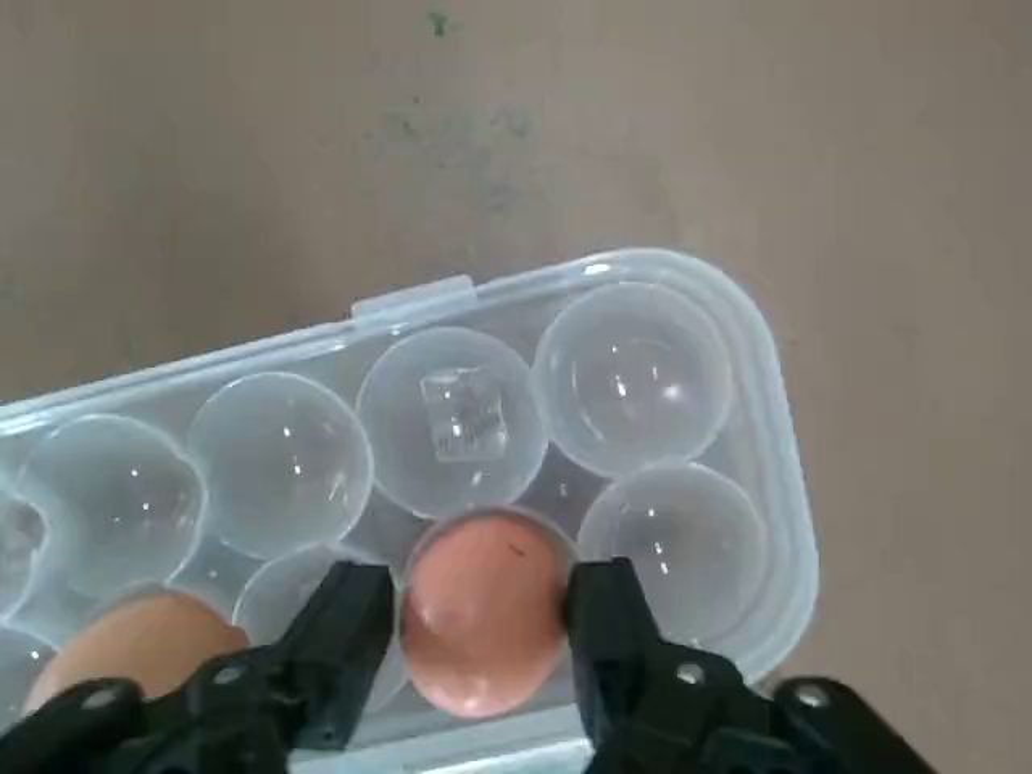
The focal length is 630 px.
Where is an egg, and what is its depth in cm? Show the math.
Location: (481, 605)
Endpoints: (478, 716), (488, 511)
Apparent size = sqrt((488 - 478)^2 + (716 - 511)^2) = 205 px
Actual size ≈ 4.4 cm
Distance = focal length * actual size / apparent size = 630 * 4.4 / 205 = 13.5 cm
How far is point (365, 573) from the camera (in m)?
0.130
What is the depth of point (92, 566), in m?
0.175
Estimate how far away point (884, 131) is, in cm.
17.9
